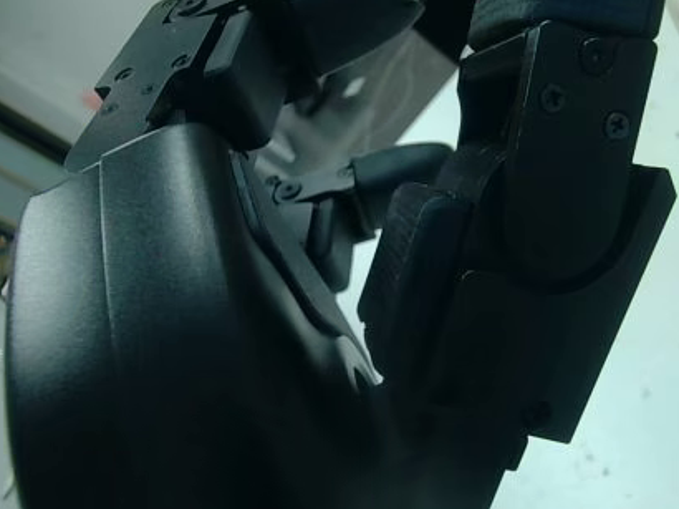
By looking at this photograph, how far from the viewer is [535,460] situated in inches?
8.77

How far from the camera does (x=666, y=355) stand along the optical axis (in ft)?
0.648

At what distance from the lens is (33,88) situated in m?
3.330

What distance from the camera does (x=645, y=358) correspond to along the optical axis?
20.4 cm

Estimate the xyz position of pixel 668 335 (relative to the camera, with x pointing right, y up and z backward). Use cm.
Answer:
(14.2, -3.5, -20.0)

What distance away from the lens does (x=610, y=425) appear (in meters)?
0.203

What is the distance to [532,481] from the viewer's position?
21.9 centimetres

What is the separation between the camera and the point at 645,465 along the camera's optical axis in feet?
0.611

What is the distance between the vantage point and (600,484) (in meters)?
0.196

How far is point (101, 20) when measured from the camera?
10.155 ft
